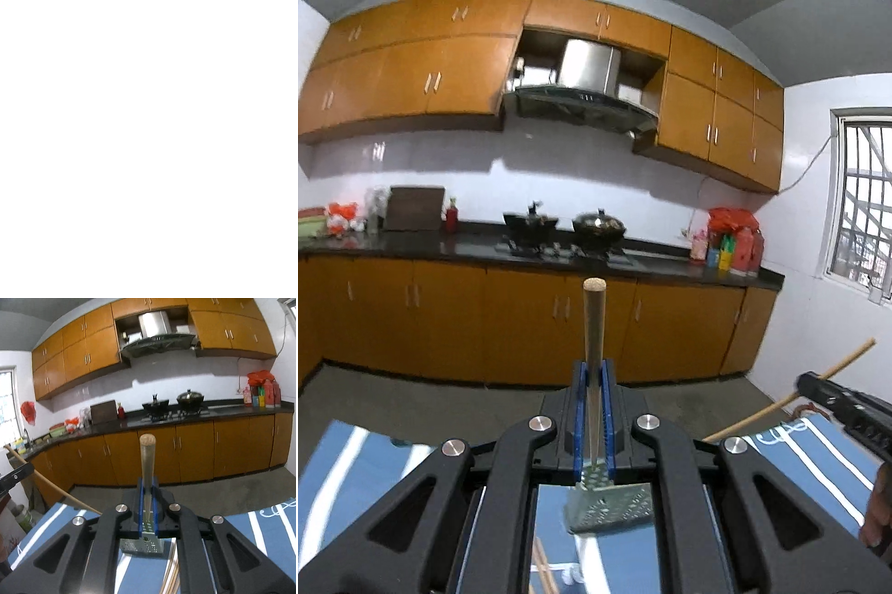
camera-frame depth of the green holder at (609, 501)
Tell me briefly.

0.25 meters.

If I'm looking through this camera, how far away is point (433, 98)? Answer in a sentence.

The depth is 1.03 meters.

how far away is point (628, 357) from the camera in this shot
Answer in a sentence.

The camera is 1.59 meters from point (628, 357).

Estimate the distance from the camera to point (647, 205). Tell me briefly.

Roughly 1.91 meters.

